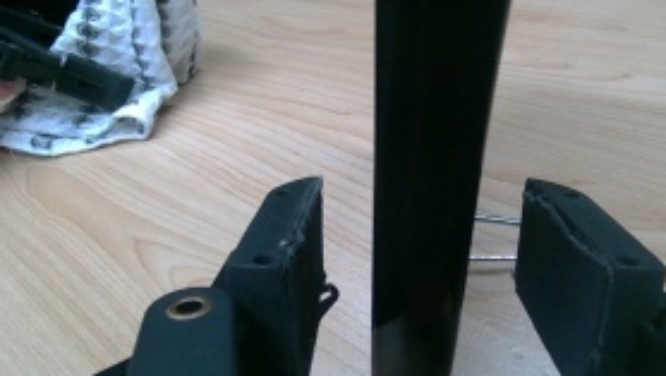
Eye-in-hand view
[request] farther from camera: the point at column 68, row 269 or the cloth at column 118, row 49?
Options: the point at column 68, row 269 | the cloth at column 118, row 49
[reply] the cloth at column 118, row 49
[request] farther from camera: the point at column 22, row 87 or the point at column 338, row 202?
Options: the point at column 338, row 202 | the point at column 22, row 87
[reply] the point at column 22, row 87
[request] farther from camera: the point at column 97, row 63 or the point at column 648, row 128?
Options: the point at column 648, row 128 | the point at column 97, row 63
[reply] the point at column 97, row 63
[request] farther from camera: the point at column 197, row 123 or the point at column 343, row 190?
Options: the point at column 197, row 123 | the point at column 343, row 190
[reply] the point at column 197, row 123
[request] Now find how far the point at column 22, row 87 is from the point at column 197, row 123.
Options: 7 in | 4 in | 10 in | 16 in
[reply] 4 in
